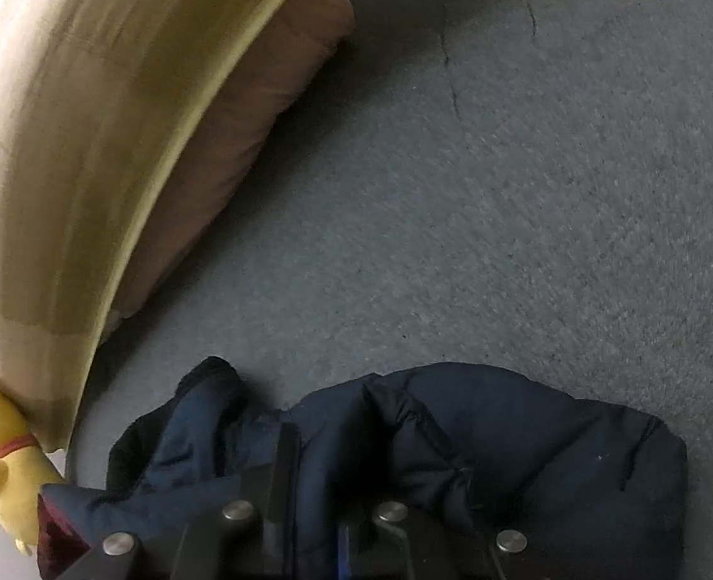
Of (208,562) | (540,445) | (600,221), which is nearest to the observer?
(208,562)

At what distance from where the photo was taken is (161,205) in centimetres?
35.2

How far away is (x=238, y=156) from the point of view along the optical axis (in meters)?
0.37

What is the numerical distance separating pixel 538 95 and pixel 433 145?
3.07 inches

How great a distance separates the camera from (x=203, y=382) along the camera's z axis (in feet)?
0.74

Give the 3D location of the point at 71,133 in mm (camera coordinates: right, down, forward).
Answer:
(-235, -144, 244)

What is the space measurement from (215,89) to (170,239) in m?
0.19

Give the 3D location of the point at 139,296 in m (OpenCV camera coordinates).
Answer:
(-0.268, 0.004, 0.426)

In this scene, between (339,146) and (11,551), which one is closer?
(339,146)

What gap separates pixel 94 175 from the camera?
27.8cm

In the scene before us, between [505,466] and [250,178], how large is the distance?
0.37 m

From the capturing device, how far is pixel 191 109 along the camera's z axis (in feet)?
0.90

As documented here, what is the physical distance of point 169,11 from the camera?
209 mm

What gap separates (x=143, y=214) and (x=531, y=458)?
0.36m

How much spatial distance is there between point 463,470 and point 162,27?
32.9cm

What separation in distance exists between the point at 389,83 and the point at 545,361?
26.2cm

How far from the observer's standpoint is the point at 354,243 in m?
0.25

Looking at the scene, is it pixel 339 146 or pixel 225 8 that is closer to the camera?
pixel 225 8

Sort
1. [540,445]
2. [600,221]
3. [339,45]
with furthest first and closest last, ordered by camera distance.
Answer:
[339,45], [600,221], [540,445]

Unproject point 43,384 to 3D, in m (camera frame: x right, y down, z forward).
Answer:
(-0.469, 0.132, 0.428)

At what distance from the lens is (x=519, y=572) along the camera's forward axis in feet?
0.19

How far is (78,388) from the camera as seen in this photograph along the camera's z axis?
463 millimetres

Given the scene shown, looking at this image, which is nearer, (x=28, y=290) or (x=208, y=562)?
(x=208, y=562)
